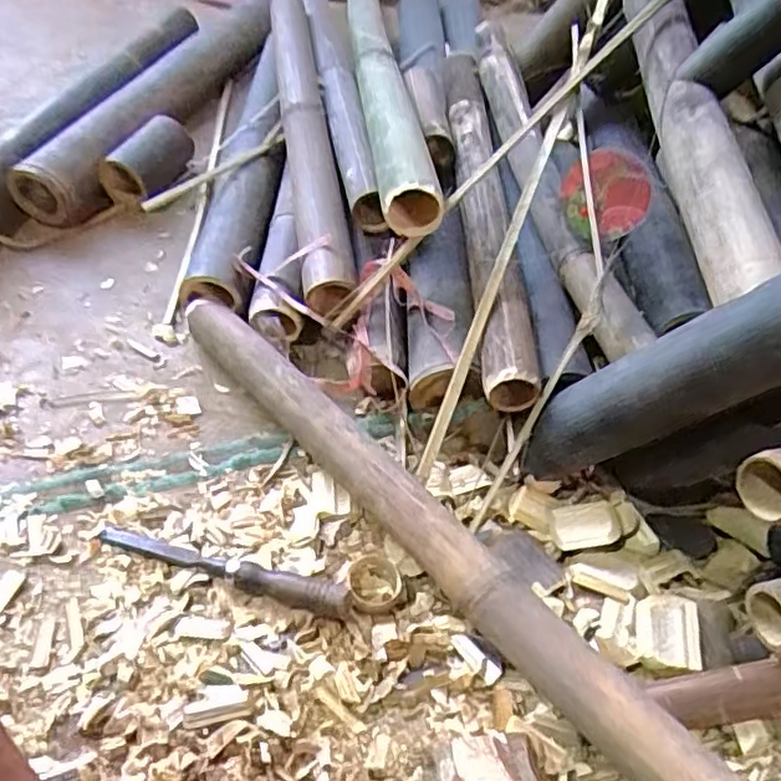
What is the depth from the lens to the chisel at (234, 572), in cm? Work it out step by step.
Opposite edges: (101, 542), (352, 604)
Actual size across the view ≈ 22.2 cm
Size in the image = √((352 - 101)² + (604 - 542)²) = 259 px
Focal length ≈ 690 px
Distance from the camera = focal length · actual size / size in the image = 690 · 22.2 / 259 = 59.1 cm
